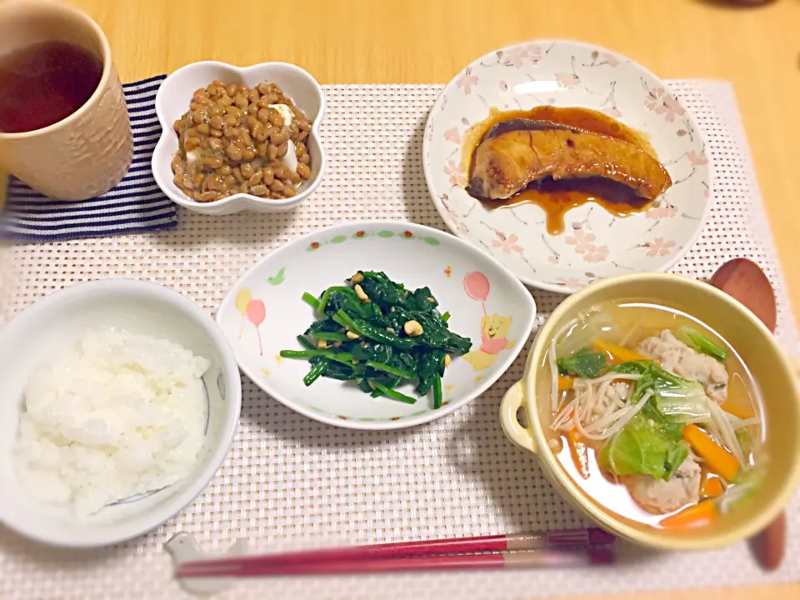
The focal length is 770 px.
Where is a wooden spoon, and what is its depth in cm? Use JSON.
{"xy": [765, 308], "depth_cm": 43.1}
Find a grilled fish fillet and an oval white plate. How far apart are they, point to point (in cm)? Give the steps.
Grilled fish fillet: at (559, 159), depth ≈ 47.1 cm
Oval white plate: at (404, 262), depth ≈ 43.6 cm
Gap in the image plane ≈ 11.5 cm
Depth gap = 47.1 - 43.6 = 3.5 cm
Total distance = sqrt(gap in the image plane^2 + depth gap^2) = sqrt(11.5^2 + 3.5^2) = 12.0 cm
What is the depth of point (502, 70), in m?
0.49
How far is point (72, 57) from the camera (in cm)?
40.1
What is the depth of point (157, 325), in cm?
38.5
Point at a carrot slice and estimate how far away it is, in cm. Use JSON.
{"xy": [712, 452], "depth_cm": 37.3}
